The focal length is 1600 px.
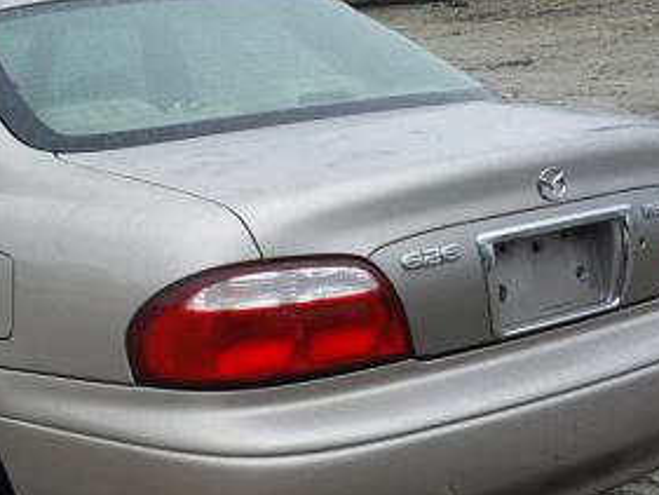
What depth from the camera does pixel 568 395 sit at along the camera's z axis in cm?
333

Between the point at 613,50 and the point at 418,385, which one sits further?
the point at 613,50

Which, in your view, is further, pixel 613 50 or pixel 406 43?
pixel 613 50

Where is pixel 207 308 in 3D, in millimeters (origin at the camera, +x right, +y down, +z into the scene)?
(-231, 116, 3036)

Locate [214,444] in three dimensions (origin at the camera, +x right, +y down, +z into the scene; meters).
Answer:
(-0.22, 0.37, 3.01)

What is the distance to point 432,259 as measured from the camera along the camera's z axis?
3.20 m

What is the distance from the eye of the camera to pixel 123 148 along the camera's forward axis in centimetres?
358

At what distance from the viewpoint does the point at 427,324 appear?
3.19m

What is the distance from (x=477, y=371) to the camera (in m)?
3.25

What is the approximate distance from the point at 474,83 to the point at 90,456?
1717 mm

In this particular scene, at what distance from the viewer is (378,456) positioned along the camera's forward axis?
10.0 feet

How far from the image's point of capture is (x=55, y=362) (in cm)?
323

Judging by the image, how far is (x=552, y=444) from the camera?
331 centimetres

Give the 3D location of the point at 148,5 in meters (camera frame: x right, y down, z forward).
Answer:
(-0.49, -0.65, 4.30)

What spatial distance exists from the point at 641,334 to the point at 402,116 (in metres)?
0.77

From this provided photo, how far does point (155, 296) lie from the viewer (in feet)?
10.1

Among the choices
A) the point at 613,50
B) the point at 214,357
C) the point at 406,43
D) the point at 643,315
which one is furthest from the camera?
the point at 613,50

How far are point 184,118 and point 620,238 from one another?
1.04m

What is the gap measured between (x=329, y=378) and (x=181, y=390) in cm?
29

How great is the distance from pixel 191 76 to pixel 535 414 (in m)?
1.31

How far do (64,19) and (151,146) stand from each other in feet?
2.23

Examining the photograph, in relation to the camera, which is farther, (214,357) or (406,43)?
(406,43)

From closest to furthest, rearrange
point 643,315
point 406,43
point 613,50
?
point 643,315 → point 406,43 → point 613,50
